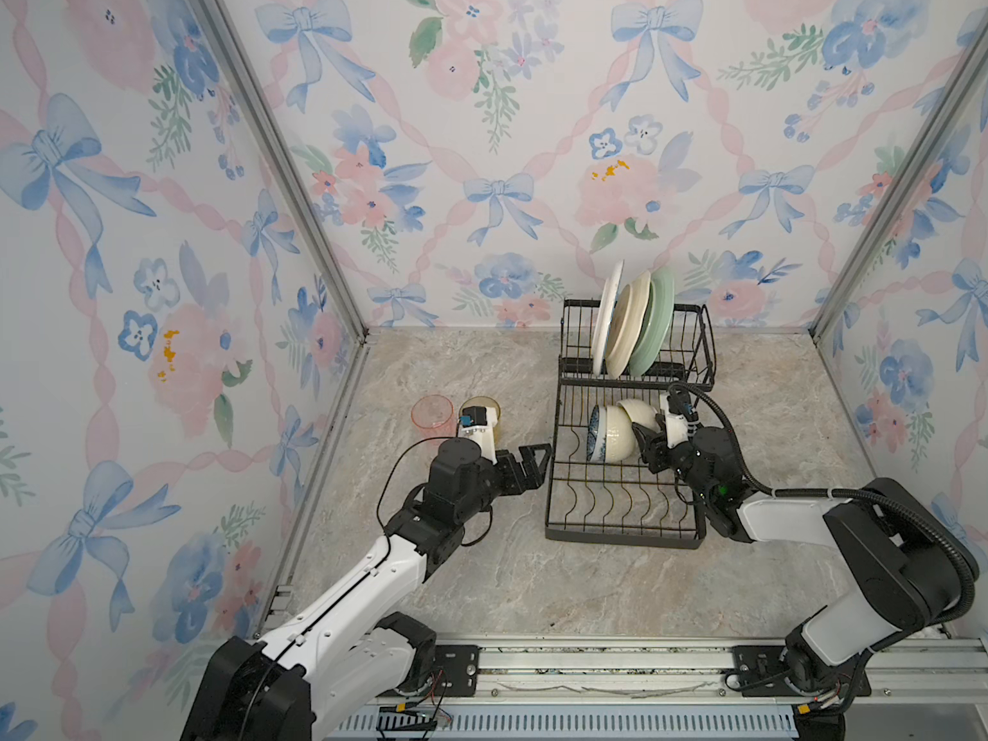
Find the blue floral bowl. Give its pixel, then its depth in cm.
(596, 442), 90.6 cm
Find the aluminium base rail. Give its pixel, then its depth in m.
(926, 670), 0.773 m
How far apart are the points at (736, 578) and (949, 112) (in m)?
0.89
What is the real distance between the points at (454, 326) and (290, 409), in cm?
44.0
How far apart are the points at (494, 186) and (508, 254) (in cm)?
16.2
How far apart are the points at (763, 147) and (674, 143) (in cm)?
17.1
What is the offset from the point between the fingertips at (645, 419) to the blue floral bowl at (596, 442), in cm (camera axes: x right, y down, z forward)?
-9.4, 4.2, -0.9
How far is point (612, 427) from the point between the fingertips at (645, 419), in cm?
6.5
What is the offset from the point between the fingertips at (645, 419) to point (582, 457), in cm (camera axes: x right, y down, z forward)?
-11.7, 8.3, 7.3
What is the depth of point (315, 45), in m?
0.78
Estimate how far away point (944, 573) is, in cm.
46.5
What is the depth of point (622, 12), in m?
0.76
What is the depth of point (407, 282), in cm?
115.8
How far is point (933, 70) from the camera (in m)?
0.81
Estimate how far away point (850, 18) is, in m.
0.76
